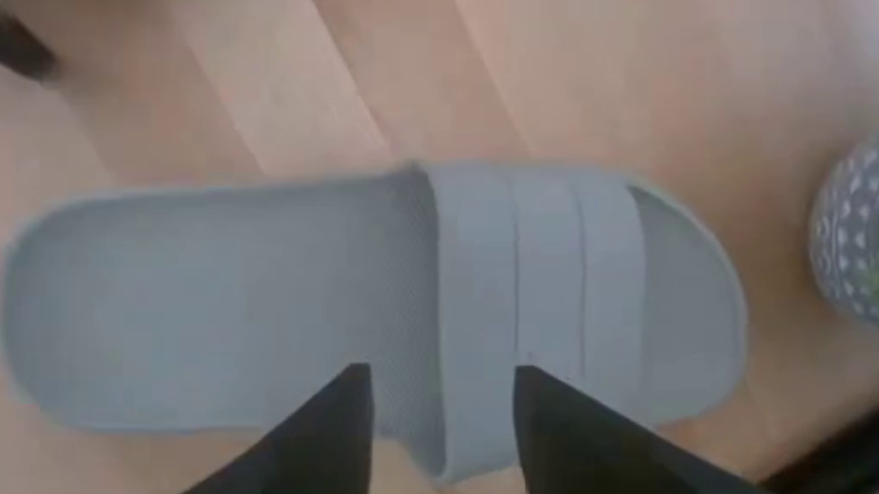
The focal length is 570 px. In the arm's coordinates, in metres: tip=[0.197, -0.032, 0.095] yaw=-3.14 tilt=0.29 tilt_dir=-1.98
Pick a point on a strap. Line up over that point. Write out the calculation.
Strap: at (514, 304)
Going straight down, the gripper lands at: (397, 332)
Offset right in the picture ≈ 0.027 m
Offset up in the picture ≈ 0.014 m
Picture right, in the arm's axes = (cos(yaw), sin(yaw)) = (cos(-3.14), sin(-3.14)) = (-1.000, -0.002)
Picture up, in the arm's axes = (-sin(yaw), cos(yaw)) = (0.002, -1.000)
Move = offset right · picture right + offset up · picture up = 0.027 · (-1.000, -0.002) + 0.014 · (0.002, -1.000) = (-0.027, -0.014) m
Goal = tip + move = (0.197, -0.032) + (-0.027, -0.014) = (0.170, -0.046) m
Length of the move = √((-0.027)² + (-0.014)²) = 0.030 m
Already lined up (within 0.02 m)? 0.030 ≥ 0.02, so no
